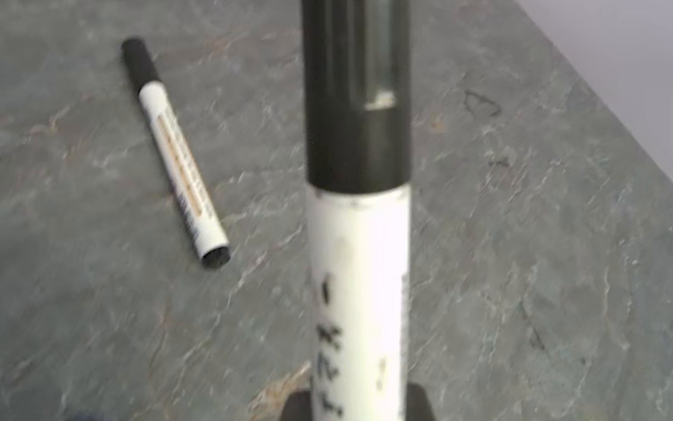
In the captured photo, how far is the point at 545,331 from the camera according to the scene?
0.34 metres

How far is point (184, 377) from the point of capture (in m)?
0.23

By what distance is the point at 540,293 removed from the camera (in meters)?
0.36

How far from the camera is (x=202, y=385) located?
0.746 feet

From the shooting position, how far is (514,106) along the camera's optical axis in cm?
47.9

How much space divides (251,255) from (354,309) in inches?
8.11

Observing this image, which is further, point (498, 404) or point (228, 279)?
point (498, 404)

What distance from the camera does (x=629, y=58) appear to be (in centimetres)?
61.2

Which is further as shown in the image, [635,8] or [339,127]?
[635,8]

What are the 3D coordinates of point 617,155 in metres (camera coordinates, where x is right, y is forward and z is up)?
(0.295, 0.526, 0.056)

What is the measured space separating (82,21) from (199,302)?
0.17 metres

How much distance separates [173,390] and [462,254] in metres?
0.20

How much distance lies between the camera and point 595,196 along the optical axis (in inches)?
18.25

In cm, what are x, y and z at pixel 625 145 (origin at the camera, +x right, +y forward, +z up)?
(31.9, 55.1, 6.9)

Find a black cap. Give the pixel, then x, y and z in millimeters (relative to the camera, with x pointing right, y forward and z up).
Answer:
(354, 32), at (2, 55, 19)

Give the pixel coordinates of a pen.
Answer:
(357,306)

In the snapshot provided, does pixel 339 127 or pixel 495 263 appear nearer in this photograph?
pixel 339 127

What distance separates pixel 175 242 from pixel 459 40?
1.194 feet

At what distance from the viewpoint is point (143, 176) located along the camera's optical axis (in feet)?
0.85
